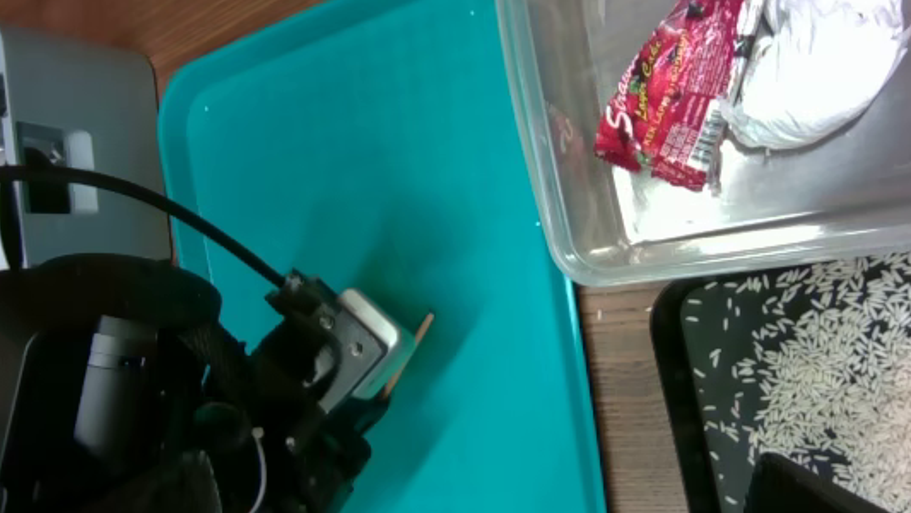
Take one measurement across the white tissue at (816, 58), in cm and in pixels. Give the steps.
True size ≈ 5.1 cm
Opposite edges: (762, 39), (884, 83)
Apparent size = √((884 - 762)² + (83 - 39)²) = 130 px
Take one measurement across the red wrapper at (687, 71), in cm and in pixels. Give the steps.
True size ≈ 4.6 cm
Opposite edges: (638, 54), (730, 86)
Apparent size = √((730 - 638)² + (86 - 54)²) = 97 px
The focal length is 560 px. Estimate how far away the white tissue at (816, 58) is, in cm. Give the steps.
Depth = focal length × true size / apparent size = 560 × 5.1 / 130 = 22.0 cm
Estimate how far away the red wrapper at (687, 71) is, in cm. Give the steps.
Depth = focal length × true size / apparent size = 560 × 4.6 / 97 = 26.6 cm
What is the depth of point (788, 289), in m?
0.271
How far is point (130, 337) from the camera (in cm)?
17.7
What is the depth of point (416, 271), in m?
0.360
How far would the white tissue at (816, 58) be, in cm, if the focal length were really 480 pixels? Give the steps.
Depth = focal length × true size / apparent size = 480 × 5.1 / 130 = 18.8 cm
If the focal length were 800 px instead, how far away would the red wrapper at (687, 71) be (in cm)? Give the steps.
Depth = focal length × true size / apparent size = 800 × 4.6 / 97 = 37.9 cm
